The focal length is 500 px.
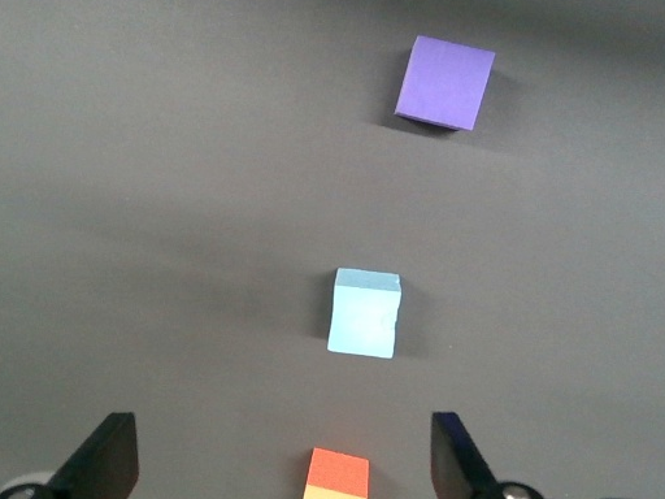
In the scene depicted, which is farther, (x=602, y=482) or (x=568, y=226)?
(x=602, y=482)

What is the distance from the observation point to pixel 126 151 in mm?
487

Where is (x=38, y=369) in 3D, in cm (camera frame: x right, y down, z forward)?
(-33.2, 13.6, 54.7)

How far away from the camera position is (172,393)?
21.21 inches

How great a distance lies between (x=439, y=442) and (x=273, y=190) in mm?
372

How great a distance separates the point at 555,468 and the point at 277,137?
43.4 centimetres

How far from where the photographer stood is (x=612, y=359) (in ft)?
1.610

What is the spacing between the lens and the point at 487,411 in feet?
1.682

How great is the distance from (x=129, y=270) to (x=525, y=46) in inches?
17.03

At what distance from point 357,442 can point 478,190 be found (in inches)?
11.32

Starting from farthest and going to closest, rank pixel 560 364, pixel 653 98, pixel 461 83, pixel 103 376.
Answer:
pixel 103 376, pixel 560 364, pixel 653 98, pixel 461 83

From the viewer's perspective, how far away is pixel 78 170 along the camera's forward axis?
0.495 m

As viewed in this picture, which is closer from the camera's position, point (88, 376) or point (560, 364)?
point (560, 364)

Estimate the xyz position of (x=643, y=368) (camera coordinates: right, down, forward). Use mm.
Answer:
(296, 113, 490)

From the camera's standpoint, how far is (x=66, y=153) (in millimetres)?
493

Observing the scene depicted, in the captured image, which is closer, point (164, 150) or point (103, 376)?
point (164, 150)

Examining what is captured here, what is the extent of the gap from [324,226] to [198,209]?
126 mm

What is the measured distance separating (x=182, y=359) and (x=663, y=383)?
0.478m

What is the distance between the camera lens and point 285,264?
49.8 centimetres

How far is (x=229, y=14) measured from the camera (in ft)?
1.486

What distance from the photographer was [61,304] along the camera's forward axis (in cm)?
52.8

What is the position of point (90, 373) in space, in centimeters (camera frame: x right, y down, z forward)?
(-26.9, 13.8, 54.2)

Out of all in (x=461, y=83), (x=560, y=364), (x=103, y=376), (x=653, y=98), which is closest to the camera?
(x=461, y=83)
